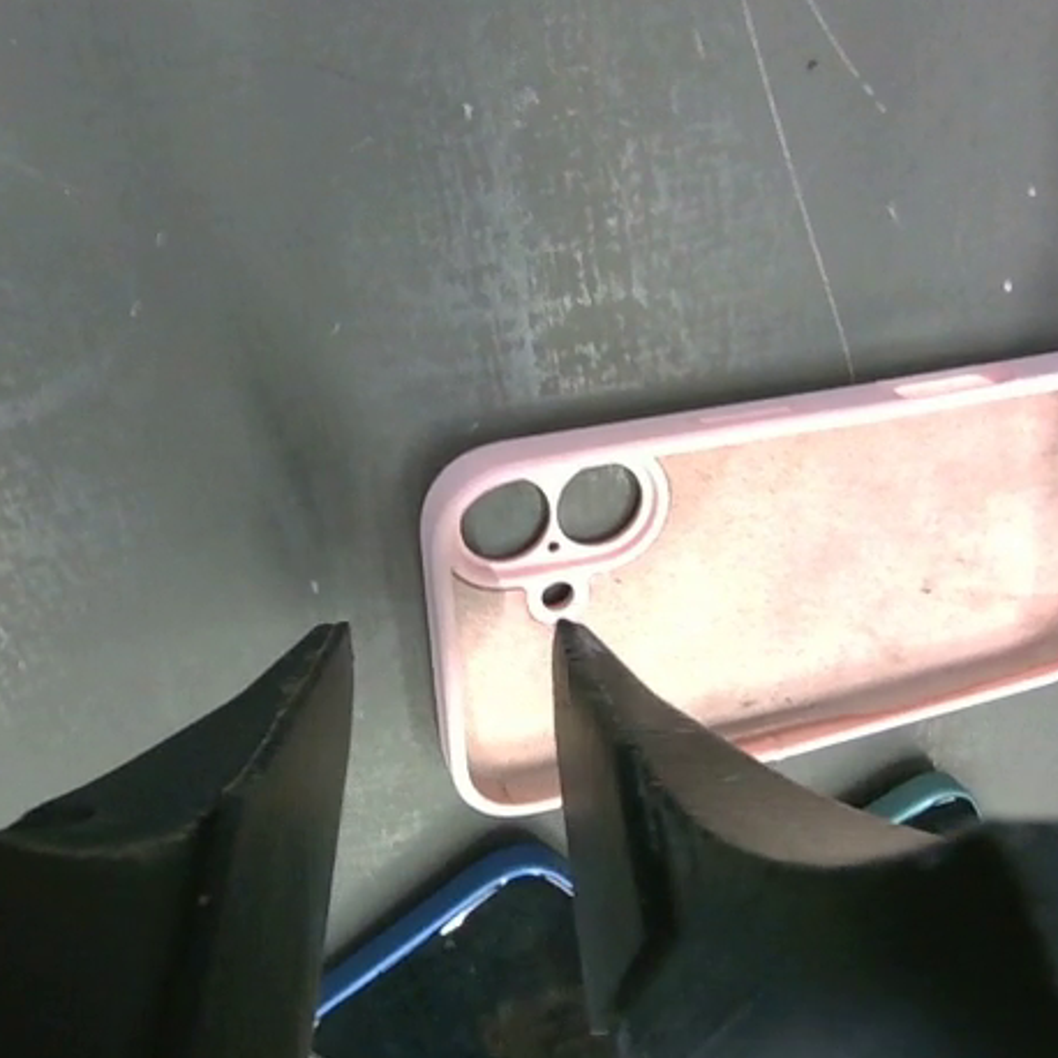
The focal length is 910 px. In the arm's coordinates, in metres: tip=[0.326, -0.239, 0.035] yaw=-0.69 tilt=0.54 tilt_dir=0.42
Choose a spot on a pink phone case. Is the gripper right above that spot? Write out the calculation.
Pink phone case: at (855, 562)
Spot straight below the gripper: (428, 604)
Error right in the picture ≈ 0.091 m
Error up in the picture ≈ -0.003 m
Picture right, in the arm's axes = (cos(yaw), sin(yaw)) = (cos(-0.69), sin(-0.69)) = (0.771, -0.637)
Picture up, in the arm's axes = (-sin(yaw), cos(yaw)) = (0.637, 0.771)
Move = error right × picture right + error up × picture up = 0.091 × (0.771, -0.637) + (-0.003) × (0.637, 0.771) = (0.068, -0.060) m
Target = tip + move = (0.326, -0.239) + (0.068, -0.060) = (0.394, -0.299) m
Length of the move = √(0.068² + (-0.060)²) = 0.091 m
Lined up (within 0.02 m)? 0.091 ≥ 0.02, so no
